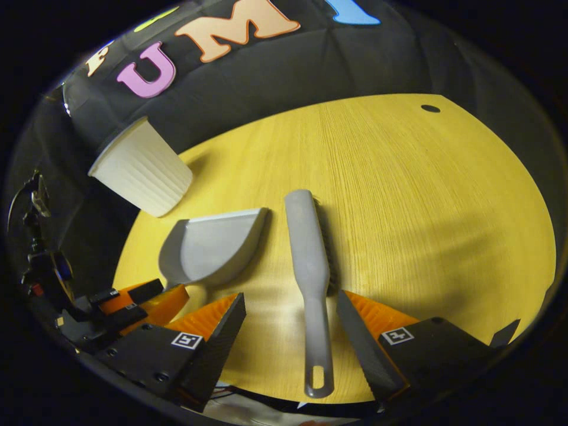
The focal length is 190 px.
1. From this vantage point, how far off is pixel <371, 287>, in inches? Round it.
about 6 in
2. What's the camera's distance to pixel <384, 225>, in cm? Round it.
about 19 cm
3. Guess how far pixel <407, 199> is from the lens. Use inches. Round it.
about 7 in
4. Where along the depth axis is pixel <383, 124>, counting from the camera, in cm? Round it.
about 28 cm
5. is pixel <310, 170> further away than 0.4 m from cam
no
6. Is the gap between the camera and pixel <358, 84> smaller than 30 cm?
no
